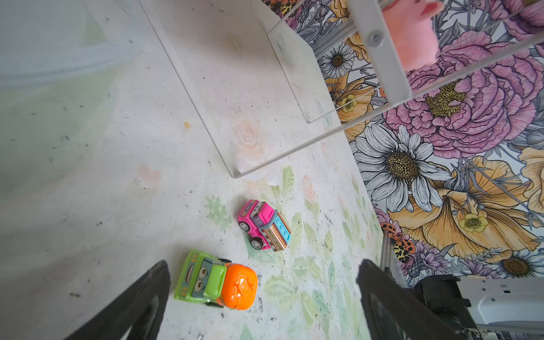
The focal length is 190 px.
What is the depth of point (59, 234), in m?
0.099
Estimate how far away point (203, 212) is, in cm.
16.7
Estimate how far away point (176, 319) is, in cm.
12.8
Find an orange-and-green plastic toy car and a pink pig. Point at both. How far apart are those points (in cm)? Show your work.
Orange-and-green plastic toy car: at (216, 282), depth ~ 12.5 cm
Pink pig: at (407, 16), depth ~ 12.0 cm
Offset across the image ~ 20.1 cm
Depth offset = 12.5 - 12.0 = 0.5 cm
Distance = sqrt(offset across the image**2 + depth offset**2) = sqrt(20.1**2 + 0.5**2) = 20.1 cm
